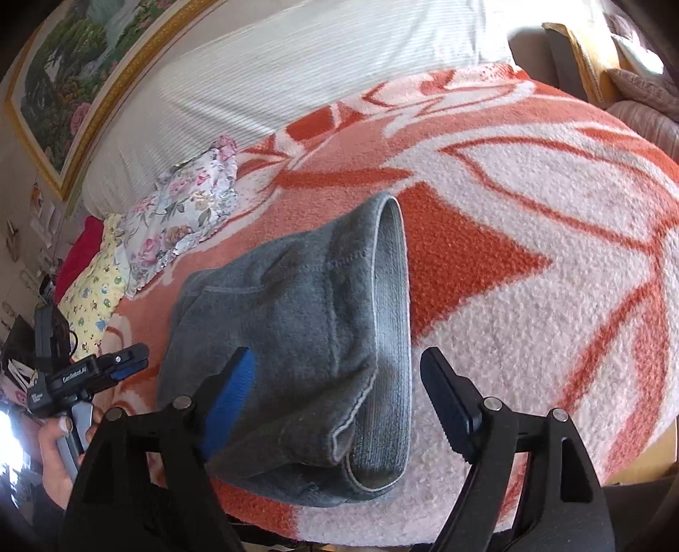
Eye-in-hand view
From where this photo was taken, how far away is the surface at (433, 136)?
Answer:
31.0cm
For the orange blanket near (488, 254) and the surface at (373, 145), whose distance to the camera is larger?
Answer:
The surface at (373, 145)
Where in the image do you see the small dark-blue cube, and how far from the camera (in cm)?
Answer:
Small dark-blue cube not visible
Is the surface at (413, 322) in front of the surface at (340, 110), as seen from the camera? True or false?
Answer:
True
